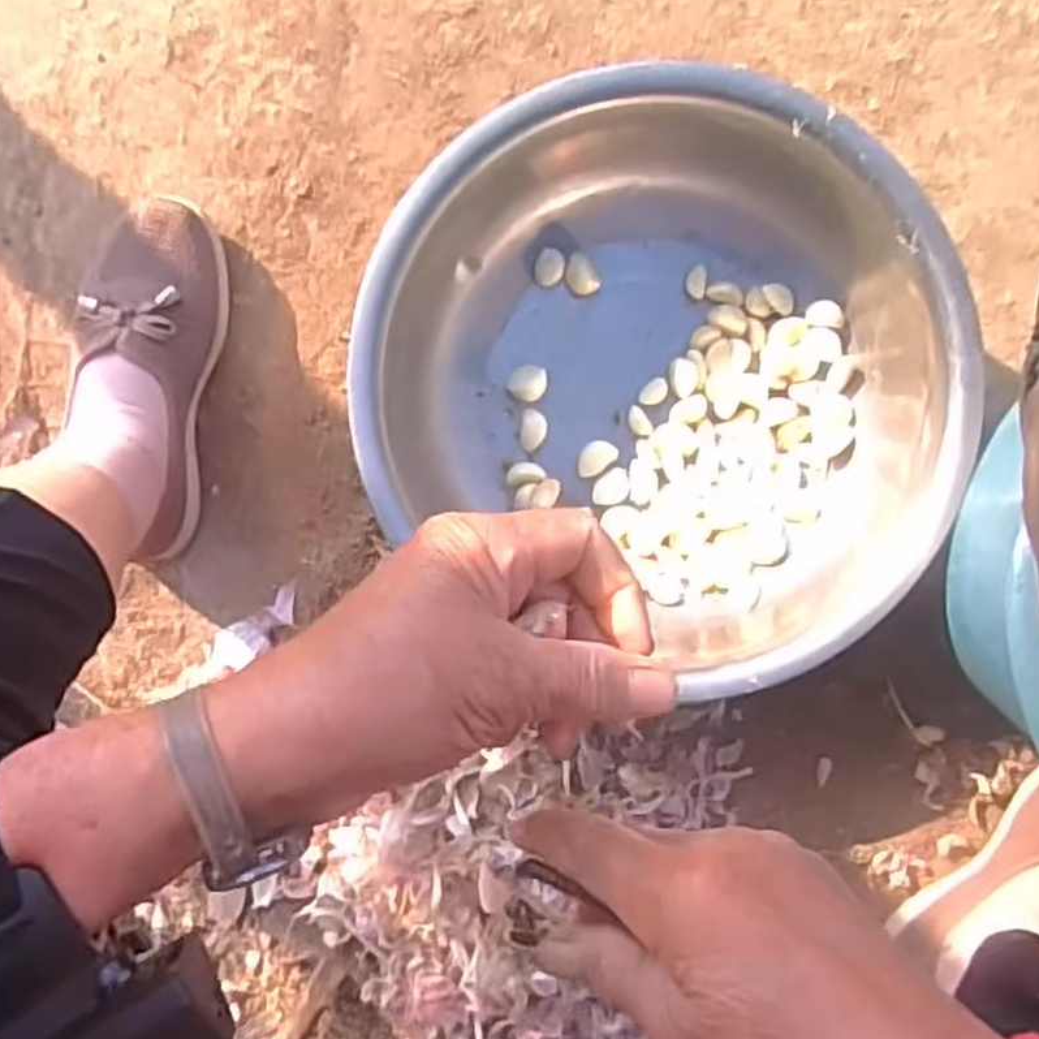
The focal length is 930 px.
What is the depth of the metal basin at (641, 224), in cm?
57.9
